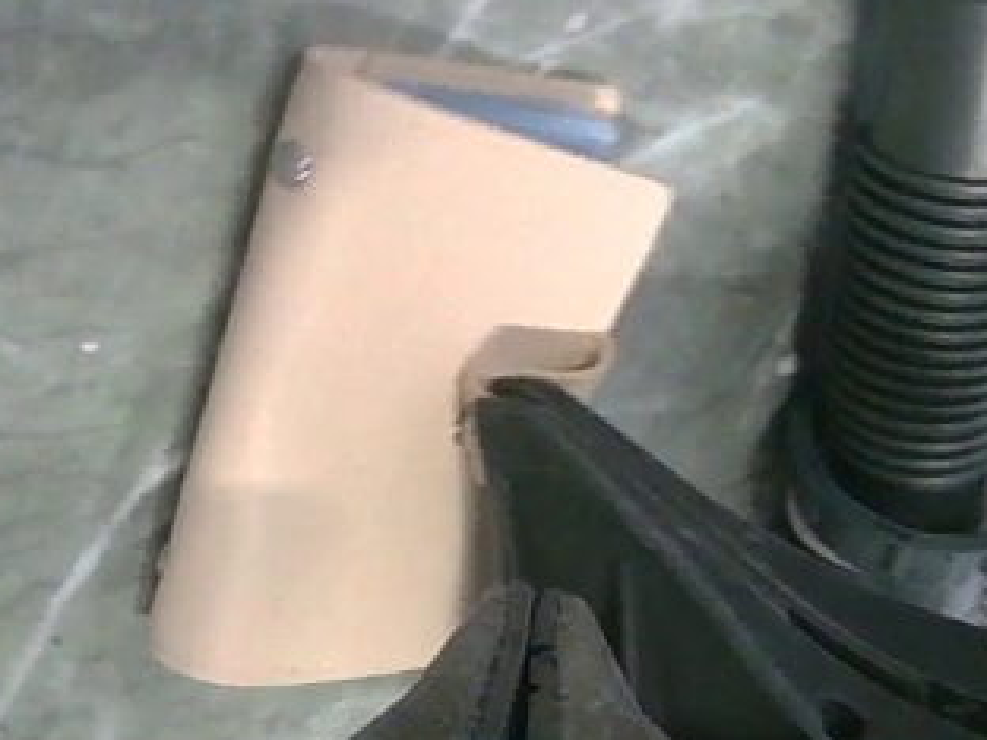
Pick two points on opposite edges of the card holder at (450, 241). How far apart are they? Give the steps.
Physical size: about 11.7 cm
Opposite edges: (336, 679), (498, 71)
Apparent size = sqrt((498 - 336)^2 + (679 - 71)^2) = 629 px
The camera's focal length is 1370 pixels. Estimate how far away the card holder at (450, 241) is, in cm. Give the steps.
Depth = focal length * physical size / apparent size = 1370 * 11.7 / 629 = 25.5 cm
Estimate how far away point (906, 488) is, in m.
0.331
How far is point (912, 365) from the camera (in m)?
0.312
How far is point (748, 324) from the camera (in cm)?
32.6
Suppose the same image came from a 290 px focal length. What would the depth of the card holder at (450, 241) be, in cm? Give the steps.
Depth = focal length * physical size / apparent size = 290 * 11.7 / 629 = 5.4 cm
